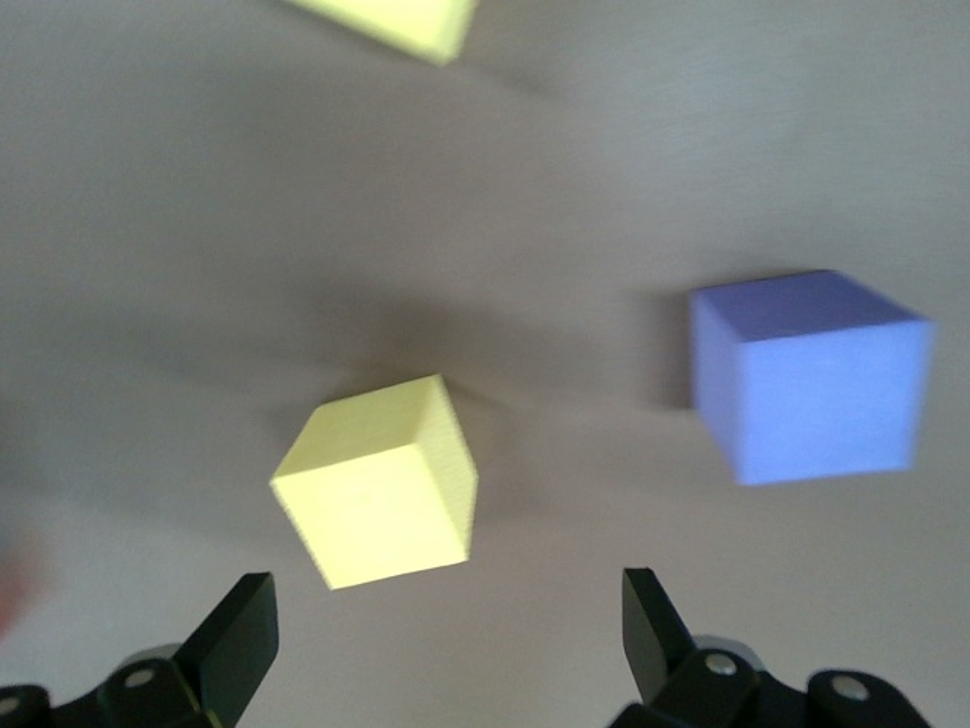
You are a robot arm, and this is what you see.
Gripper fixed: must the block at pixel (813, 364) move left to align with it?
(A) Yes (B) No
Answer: A
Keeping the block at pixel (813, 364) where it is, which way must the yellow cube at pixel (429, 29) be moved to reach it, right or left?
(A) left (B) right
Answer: B
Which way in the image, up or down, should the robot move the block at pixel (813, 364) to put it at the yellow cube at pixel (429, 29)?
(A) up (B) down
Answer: A
